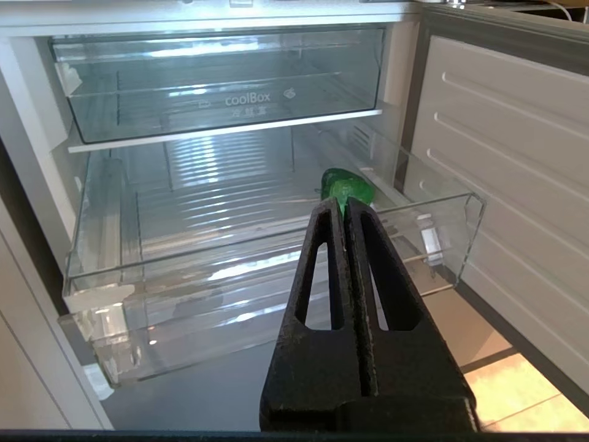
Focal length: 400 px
Estimate the camera's range to the pepper at (345, 183). In cm, please.
60.5 cm.
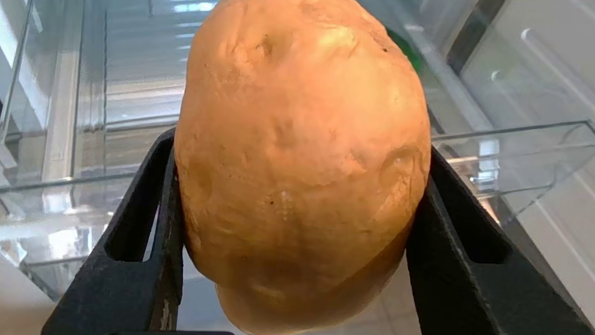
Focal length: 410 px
Estimate the camera's range to the rounded tan-brown potato at (300, 150). In cm, please.
7.5 cm.
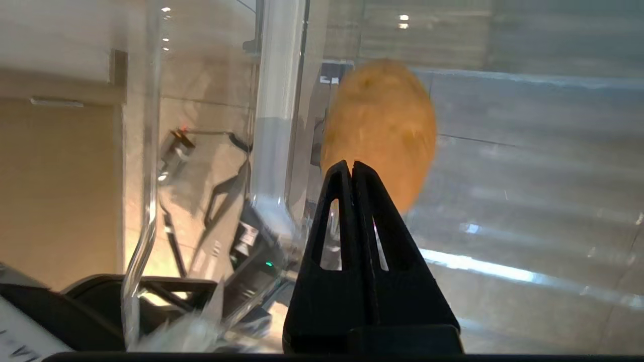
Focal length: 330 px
Estimate the camera's range to the spot at pixel (515, 202). In cm, please.
22.4 cm.
